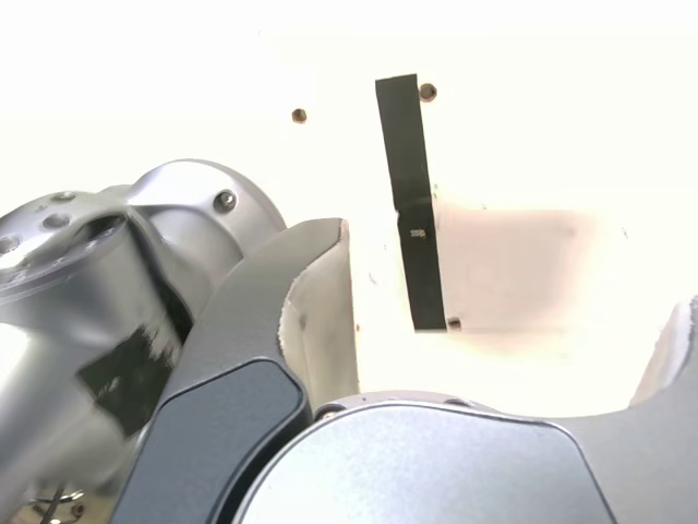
<question>I want to know how far the strip at x=411, y=201 is from the camera. A rough figure will do. Tell me briefly.</question>
<answer>The depth is 226 mm.</answer>
<question>Not the length, the width: how wide is the strip at x=411, y=201? A rough figure will do. Tell me briefly.</question>
<answer>Maybe 19 mm.</answer>
